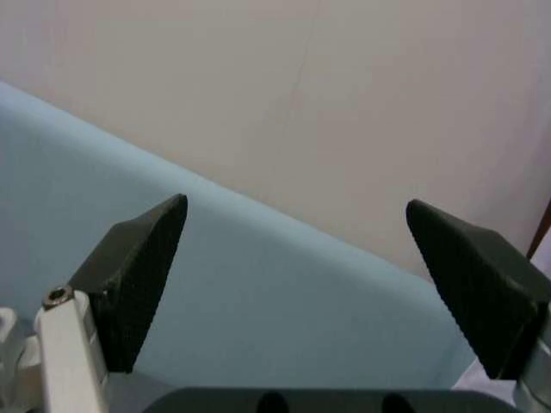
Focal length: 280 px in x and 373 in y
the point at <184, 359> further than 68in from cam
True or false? False
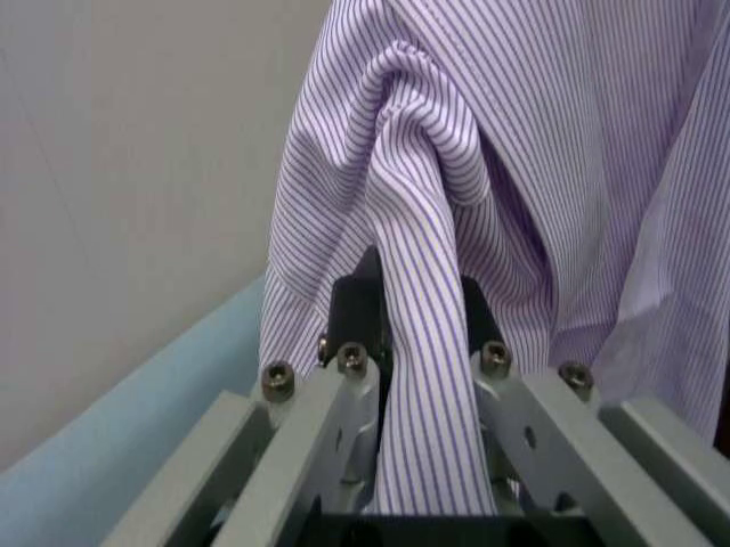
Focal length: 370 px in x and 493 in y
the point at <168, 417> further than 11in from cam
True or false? True
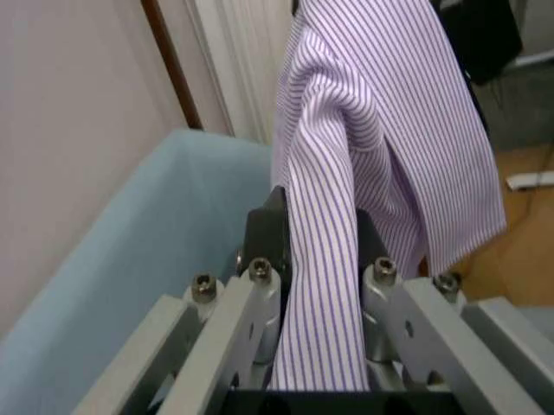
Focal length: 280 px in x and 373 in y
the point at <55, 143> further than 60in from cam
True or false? False
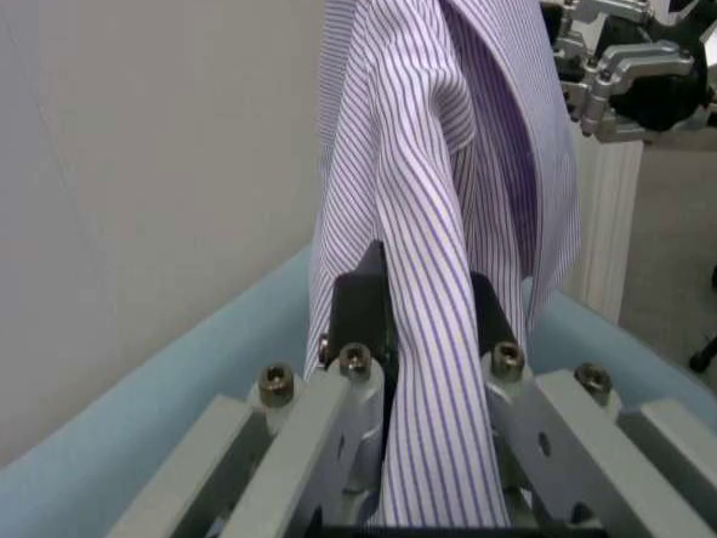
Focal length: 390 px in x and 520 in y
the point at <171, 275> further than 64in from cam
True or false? False
